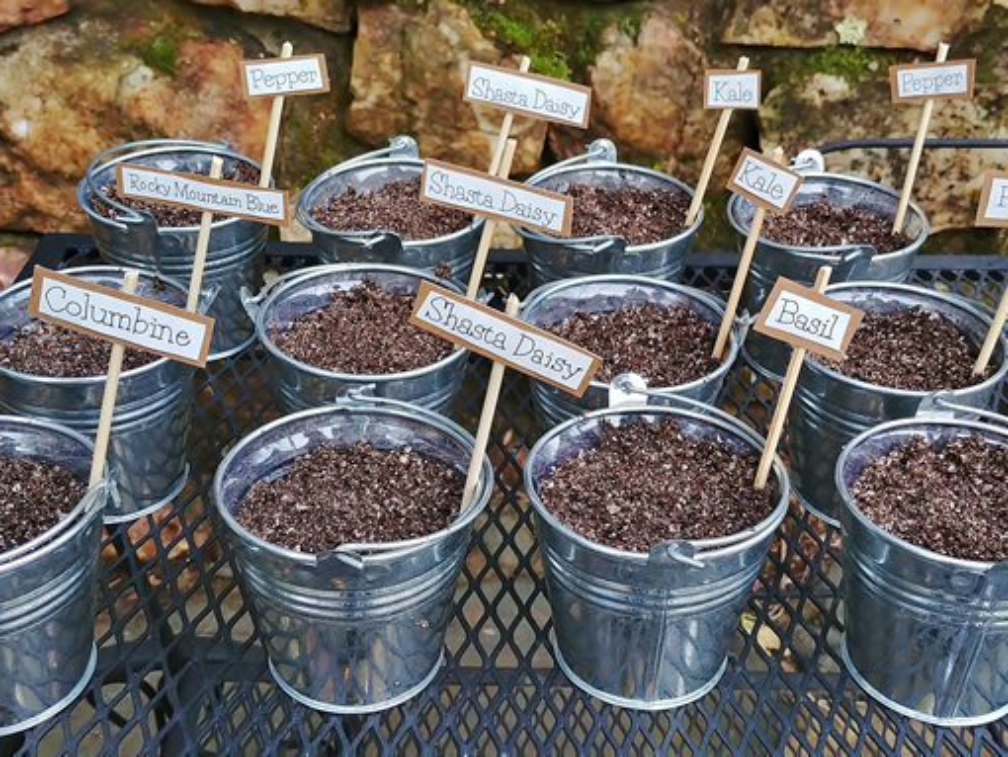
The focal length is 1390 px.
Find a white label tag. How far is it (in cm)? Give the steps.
Location: (504, 338)
Endpoints: (414, 301), (593, 376)
Size in the image = √((593 − 414)² + (376 − 301)²) = 194 px
Real size ≈ 8.3 cm
Depth = focal length × real size / size in the image = 1390 × 8.3 / 194 = 59.5 cm
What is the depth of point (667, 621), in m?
0.558
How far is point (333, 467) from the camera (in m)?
0.627
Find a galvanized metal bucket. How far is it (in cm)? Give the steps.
Location: (348, 588)
Endpoints: (344, 402), (356, 710)
Size in the image = √((356 − 344)² + (710 − 402)²) = 308 px
Real size ≈ 12.6 cm
Depth = focal length × real size / size in the image = 1390 × 12.6 / 308 = 56.9 cm
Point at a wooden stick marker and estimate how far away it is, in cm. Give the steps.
Location: (803, 335)
Endpoints: (757, 487), (825, 265)
Size in the image = √((825 − 757)² + (487 − 265)²) = 232 px
Real size ≈ 10.0 cm
Depth = focal length × real size / size in the image = 1390 × 10.0 / 232 = 59.9 cm
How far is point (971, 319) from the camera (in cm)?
72.5
